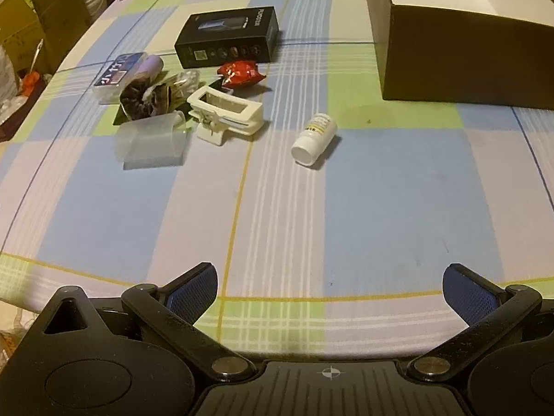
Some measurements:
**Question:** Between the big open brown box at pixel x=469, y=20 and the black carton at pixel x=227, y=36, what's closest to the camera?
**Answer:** The big open brown box.

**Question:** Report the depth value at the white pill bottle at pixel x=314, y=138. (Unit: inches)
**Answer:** About 12.2 inches.

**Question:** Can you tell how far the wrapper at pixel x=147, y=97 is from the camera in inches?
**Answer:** About 13.3 inches.

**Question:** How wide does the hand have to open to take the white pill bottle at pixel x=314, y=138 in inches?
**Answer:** About 1.1 inches.

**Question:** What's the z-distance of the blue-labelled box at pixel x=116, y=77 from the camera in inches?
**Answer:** About 14.9 inches.

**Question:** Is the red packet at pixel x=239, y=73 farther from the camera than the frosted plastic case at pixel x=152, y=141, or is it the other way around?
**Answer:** The red packet.

